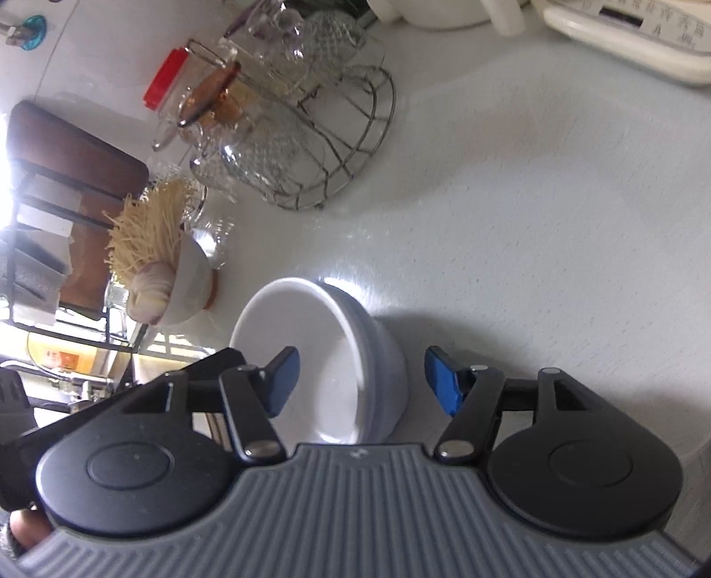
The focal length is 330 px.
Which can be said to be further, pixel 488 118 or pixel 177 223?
pixel 177 223

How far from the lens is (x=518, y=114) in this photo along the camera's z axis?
0.182 meters

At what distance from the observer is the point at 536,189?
0.166 m

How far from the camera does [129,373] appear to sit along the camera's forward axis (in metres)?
0.613

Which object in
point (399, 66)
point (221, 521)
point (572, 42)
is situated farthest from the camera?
point (399, 66)

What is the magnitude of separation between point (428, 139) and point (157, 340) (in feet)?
1.667

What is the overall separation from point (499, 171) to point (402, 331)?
0.117 metres

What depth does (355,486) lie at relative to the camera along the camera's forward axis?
4.7cm

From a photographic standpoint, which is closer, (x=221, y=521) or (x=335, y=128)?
(x=221, y=521)

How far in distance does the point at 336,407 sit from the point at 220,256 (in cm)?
26.7

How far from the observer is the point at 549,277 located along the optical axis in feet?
0.499

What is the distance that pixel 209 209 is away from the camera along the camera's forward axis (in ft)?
1.455

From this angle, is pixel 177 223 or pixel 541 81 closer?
pixel 541 81

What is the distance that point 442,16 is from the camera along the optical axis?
219 mm

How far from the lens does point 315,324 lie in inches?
7.22

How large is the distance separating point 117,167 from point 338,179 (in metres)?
0.363

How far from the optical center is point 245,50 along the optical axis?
0.210 m

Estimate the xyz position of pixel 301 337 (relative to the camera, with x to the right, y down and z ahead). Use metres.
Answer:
(-0.034, 0.038, 0.188)

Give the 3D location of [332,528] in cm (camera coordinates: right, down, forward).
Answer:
(-0.4, 3.8, 3.7)

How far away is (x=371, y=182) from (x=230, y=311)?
0.203 meters

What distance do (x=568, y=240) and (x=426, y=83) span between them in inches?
6.97

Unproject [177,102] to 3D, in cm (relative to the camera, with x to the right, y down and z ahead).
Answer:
(-22.8, -21.3, 32.5)

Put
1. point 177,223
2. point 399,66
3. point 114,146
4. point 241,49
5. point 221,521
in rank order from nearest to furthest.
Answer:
point 221,521 < point 241,49 < point 399,66 < point 177,223 < point 114,146
